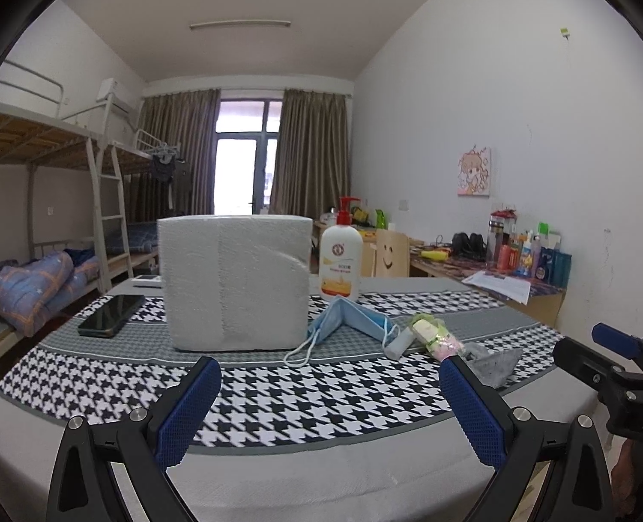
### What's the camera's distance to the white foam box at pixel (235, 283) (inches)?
11 in

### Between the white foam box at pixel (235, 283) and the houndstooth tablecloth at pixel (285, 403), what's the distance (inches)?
5 in

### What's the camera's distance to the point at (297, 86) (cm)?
343 cm

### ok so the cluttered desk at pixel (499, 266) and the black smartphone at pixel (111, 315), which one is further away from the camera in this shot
the cluttered desk

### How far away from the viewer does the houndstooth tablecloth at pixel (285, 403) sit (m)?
0.22 m

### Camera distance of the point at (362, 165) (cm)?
328 cm

